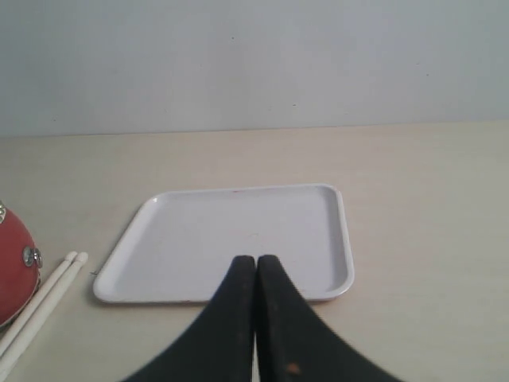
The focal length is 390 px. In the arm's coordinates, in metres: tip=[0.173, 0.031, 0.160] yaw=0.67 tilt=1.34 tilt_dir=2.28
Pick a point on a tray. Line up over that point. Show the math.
Tray: pixel (172, 256)
Spot straight below the gripper: below the picture
Error right in the picture ~ -0.120 m
Error up in the picture ~ 0.232 m
Picture right, in the arm's axes = (cos(yaw), sin(yaw)) = (cos(0.67), sin(0.67)) = (0.784, 0.621)
Picture up, in the arm's axes = (-sin(yaw), cos(yaw)) = (-0.621, 0.784)
Move = error right * picture right + error up * picture up = -0.120 * (0.784, 0.621) + 0.232 * (-0.621, 0.784) = (-0.238, 0.107) m
Goal = tip + move = (0.173, 0.031) + (-0.238, 0.107) = (-0.065, 0.138) m
Length of the move = sqrt((-0.238)**2 + 0.107**2) = 0.261 m
Lined up before moving (within 0.02 m)? 0.261 >= 0.02, so no
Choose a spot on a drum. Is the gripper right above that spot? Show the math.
Drum: pixel (20, 256)
Spot straight below the gripper: below the picture
Error right in the picture ~ -0.257 m
Error up in the picture ~ 0.204 m
Picture right, in the arm's axes = (cos(yaw), sin(yaw)) = (cos(0.67), sin(0.67)) = (0.784, 0.621)
Picture up, in the arm's axes = (-sin(yaw), cos(yaw)) = (-0.621, 0.784)
Move = error right * picture right + error up * picture up = -0.257 * (0.784, 0.621) + 0.204 * (-0.621, 0.784) = (-0.328, 0.000) m
Goal = tip + move = (0.173, 0.031) + (-0.328, 0.000) = (-0.155, 0.031) m
Length of the move = sqrt((-0.328)**2 + 0.000**2) = 0.328 m
Lined up (within 0.02 m)? 0.328 >= 0.02, so no
